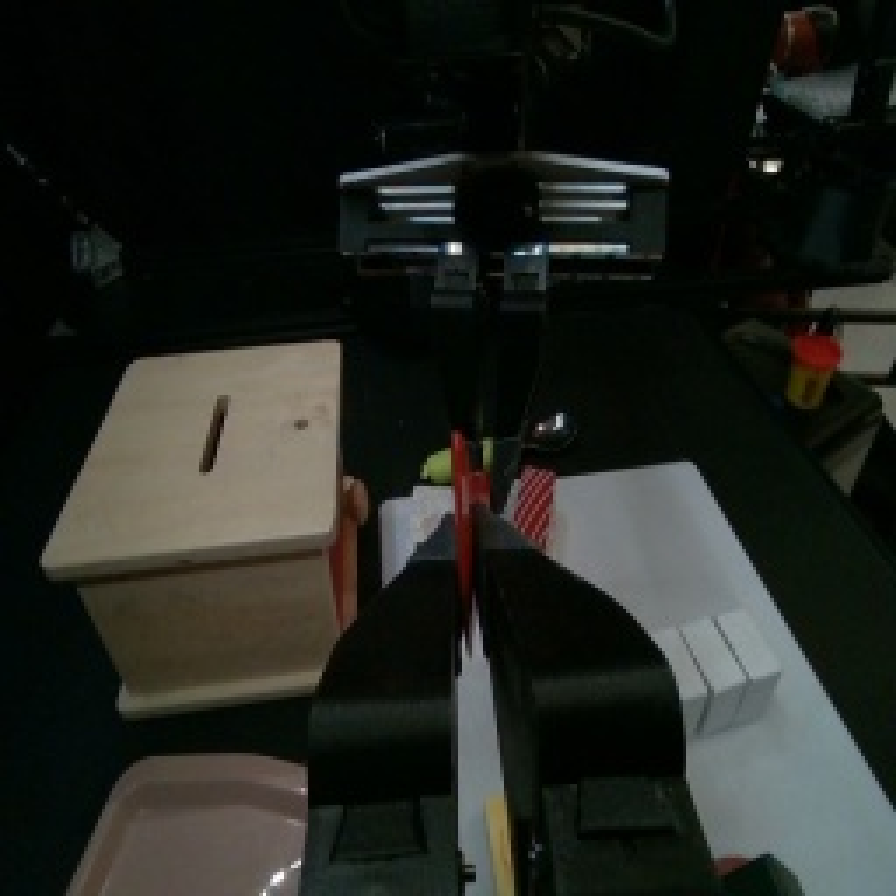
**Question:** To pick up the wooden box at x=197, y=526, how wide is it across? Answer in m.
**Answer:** 0.14 meters.

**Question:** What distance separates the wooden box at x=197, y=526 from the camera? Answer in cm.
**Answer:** 28 centimeters.

